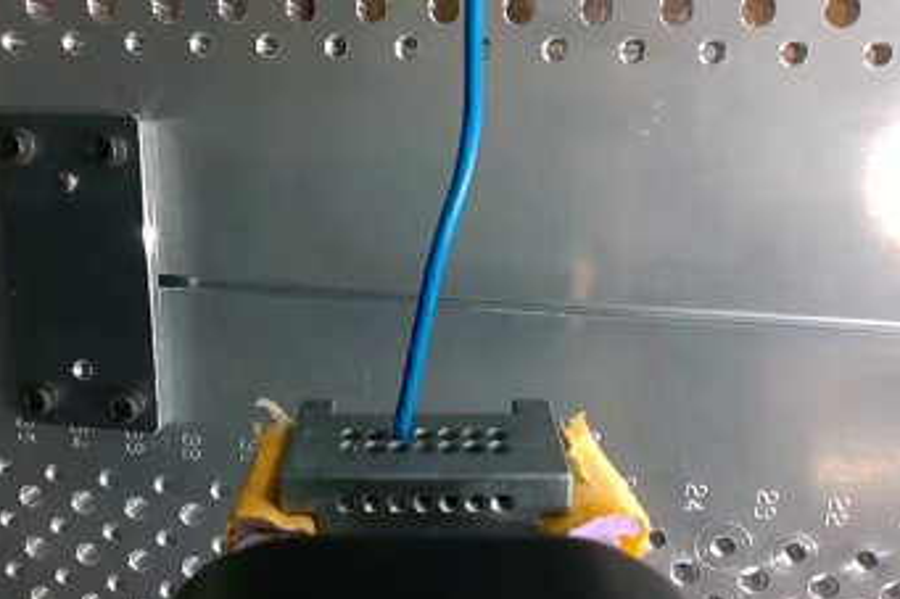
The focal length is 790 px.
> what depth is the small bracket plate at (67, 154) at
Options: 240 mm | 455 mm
240 mm
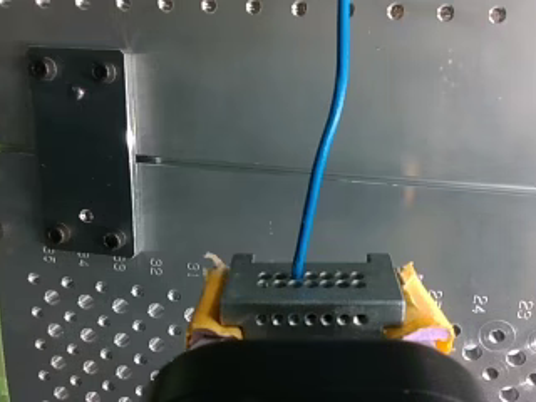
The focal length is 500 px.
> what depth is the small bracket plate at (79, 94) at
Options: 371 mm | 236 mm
236 mm
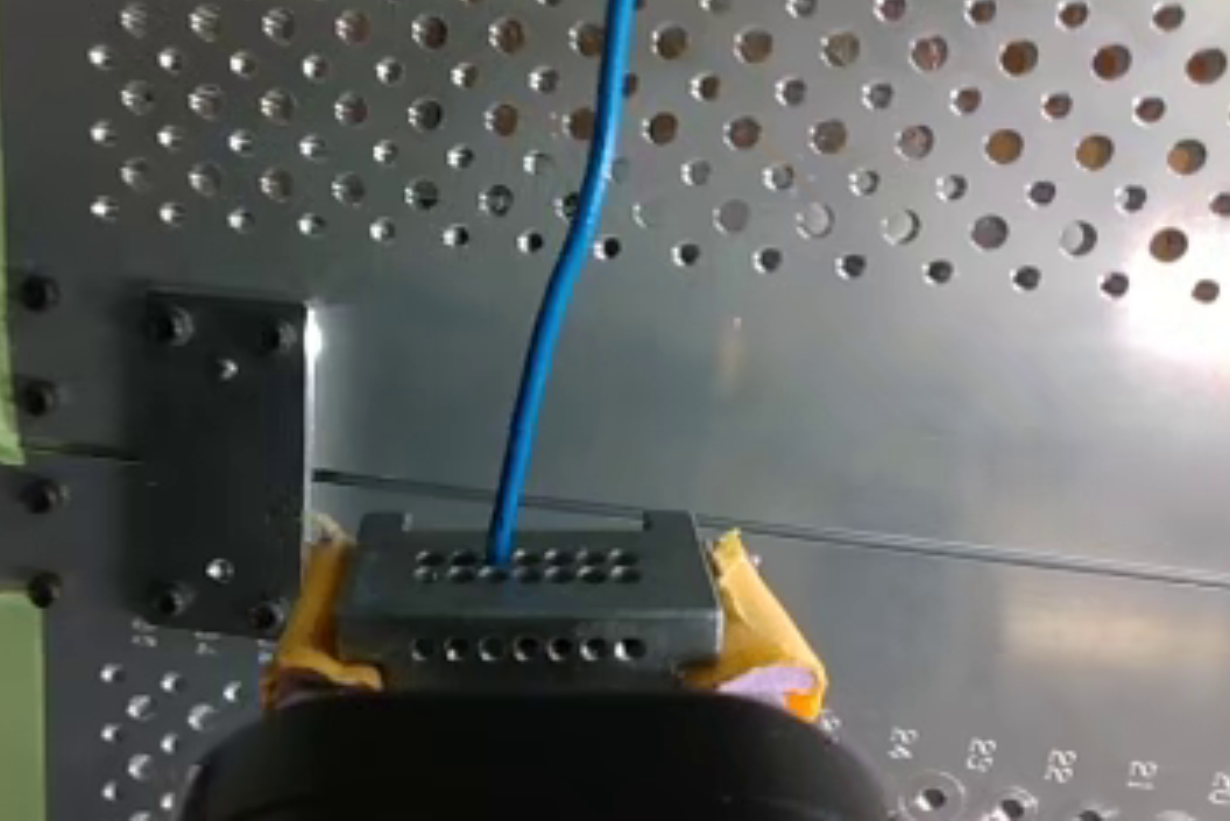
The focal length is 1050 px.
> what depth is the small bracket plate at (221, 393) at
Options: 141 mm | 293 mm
293 mm
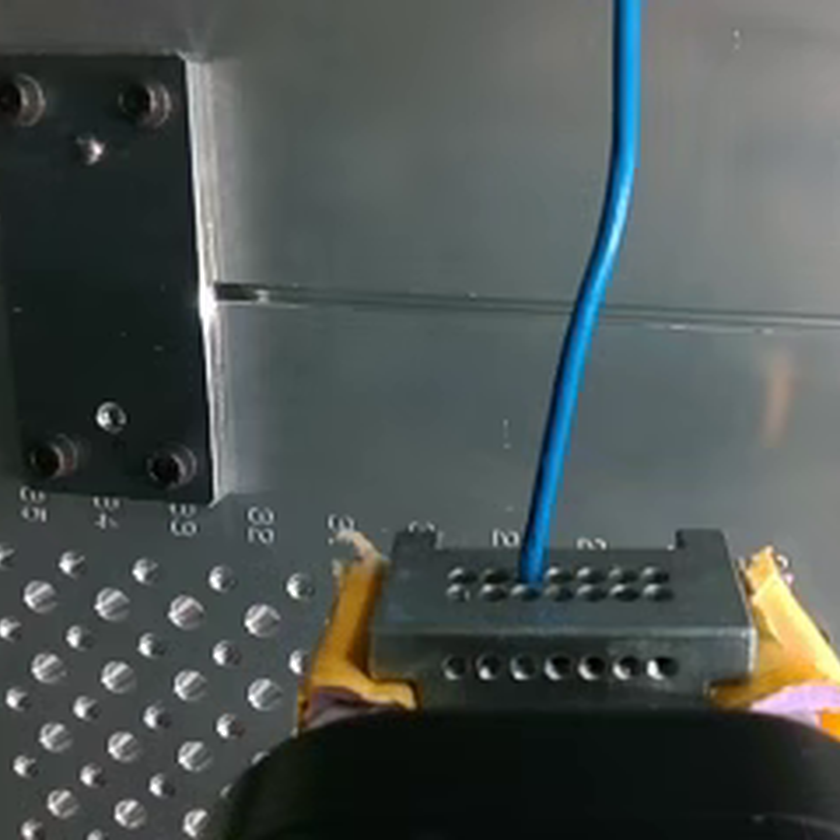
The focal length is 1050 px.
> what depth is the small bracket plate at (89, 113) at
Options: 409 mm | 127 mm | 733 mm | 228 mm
228 mm
